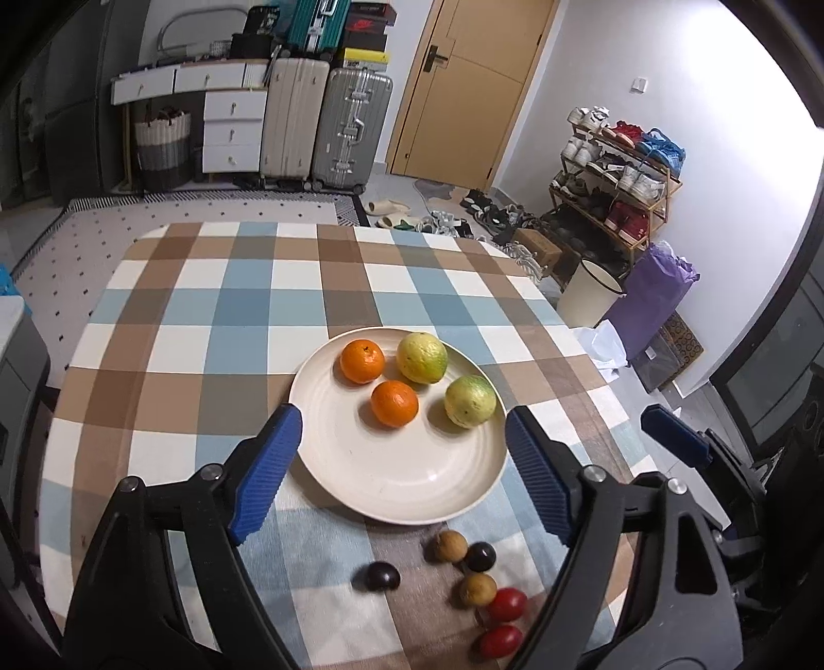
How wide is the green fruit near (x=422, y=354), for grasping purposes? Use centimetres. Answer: About 5.6 centimetres.
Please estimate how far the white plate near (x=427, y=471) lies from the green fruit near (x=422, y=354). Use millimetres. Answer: About 122 millimetres.
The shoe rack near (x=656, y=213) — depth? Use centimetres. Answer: About 129.0 centimetres.
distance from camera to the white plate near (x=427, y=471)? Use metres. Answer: About 0.291 metres.
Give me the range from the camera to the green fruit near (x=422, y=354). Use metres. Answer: About 0.336 metres.
